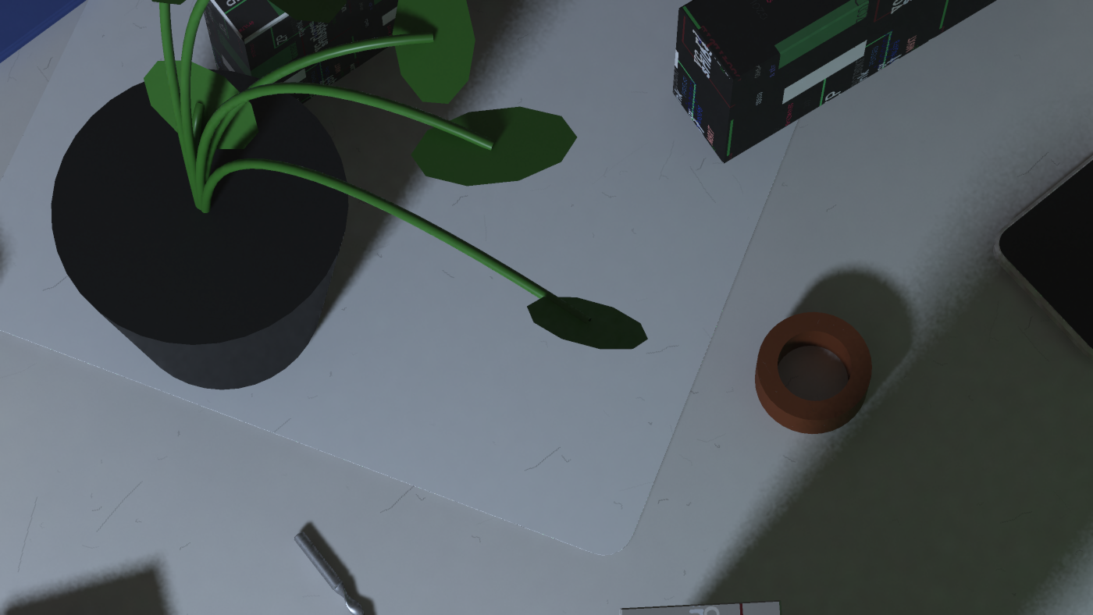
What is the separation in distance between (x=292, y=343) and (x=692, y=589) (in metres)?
0.200

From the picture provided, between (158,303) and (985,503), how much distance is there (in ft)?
1.203

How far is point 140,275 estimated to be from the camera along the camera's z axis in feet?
4.387

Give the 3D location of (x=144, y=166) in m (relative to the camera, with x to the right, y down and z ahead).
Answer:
(-0.165, -0.058, 1.354)

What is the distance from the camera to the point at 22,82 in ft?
4.882

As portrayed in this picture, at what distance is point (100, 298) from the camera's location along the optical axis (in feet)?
4.376

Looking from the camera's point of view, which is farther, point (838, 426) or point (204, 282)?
point (838, 426)

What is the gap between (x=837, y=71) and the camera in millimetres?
1453

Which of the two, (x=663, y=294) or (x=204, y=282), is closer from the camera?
(x=204, y=282)

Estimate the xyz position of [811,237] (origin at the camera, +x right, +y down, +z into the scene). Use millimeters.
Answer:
(118, -31, 1459)

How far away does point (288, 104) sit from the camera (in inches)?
53.67

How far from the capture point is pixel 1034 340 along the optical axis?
1442 mm

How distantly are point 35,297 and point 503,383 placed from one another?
21.1 cm

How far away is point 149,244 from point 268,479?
0.443ft

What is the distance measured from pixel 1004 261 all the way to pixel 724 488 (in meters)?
0.161

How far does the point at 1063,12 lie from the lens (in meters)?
1.497

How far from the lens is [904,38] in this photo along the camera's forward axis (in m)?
1.468

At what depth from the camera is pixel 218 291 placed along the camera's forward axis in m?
1.335

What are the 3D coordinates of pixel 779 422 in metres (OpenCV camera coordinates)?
(0.101, 0.050, 1.428)

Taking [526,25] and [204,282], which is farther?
[526,25]

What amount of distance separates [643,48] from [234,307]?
0.261 metres
